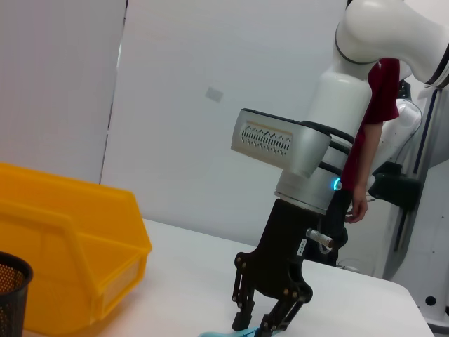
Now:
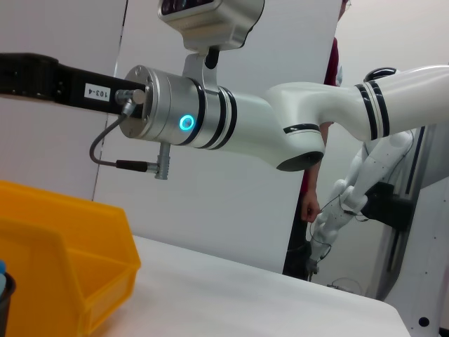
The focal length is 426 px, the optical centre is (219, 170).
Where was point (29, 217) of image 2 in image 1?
[37, 201]
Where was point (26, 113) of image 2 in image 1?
[30, 95]
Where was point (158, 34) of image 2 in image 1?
[163, 13]
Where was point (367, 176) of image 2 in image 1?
[375, 156]
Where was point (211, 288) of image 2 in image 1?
[221, 271]
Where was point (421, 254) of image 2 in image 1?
[429, 234]
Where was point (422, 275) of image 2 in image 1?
[430, 254]
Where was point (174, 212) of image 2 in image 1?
[182, 195]
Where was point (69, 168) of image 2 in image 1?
[75, 151]
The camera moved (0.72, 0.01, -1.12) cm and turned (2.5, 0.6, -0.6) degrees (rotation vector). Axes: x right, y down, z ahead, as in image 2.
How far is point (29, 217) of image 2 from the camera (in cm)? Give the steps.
Match in image 1: (37, 201)
Lens distortion: small
With the camera's turn undone = (37, 201) rotated by (-2.5, -0.6, 0.6) degrees = (31, 218)
Disparity in x = 31 − 29 = 2 px, too small to triangulate
Depth by eye ≈ 52.3 cm
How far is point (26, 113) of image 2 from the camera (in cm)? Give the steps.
Match in image 1: (30, 95)
Lens distortion: small
With the camera's turn undone = (30, 95) rotated by (-2.5, -0.6, 0.6) degrees = (27, 112)
Disparity in x = 27 − 26 = 1 px, too small to triangulate
Depth by eye ≈ 64.5 cm
